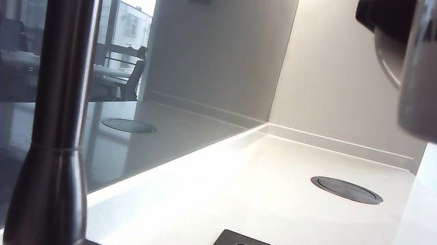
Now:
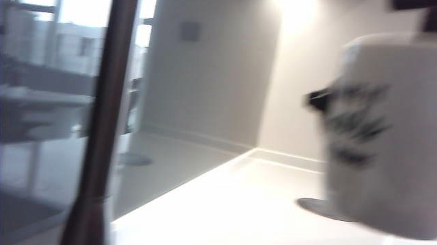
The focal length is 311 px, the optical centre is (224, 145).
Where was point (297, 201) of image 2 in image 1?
[313, 179]
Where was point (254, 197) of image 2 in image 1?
[266, 173]
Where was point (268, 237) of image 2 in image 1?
[282, 216]
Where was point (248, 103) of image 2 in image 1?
[263, 73]
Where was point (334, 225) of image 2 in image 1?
[355, 206]
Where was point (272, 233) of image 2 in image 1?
[286, 212]
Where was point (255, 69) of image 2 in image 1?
[272, 35]
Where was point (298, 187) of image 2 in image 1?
[313, 164]
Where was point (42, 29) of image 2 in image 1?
out of view
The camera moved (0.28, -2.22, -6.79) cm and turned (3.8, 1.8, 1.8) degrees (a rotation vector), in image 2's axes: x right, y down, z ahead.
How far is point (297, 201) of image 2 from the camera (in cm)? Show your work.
Same point in image 1: (313, 179)
Lens distortion: small
With the camera's turn undone = (313, 179) rotated by (-3.8, -1.8, -1.8) degrees = (305, 197)
Parallax in x = 305 - 297 = 8 px, too small to triangulate
Depth by eye ≈ 85.7 cm
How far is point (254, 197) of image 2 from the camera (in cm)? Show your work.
Same point in image 1: (266, 173)
Lens distortion: small
With the camera's turn undone = (266, 173) rotated by (-3.8, -1.8, -1.8) degrees = (258, 193)
Parallax in x = 258 - 254 = 4 px, too small to triangulate
Depth by eye ≈ 82.9 cm
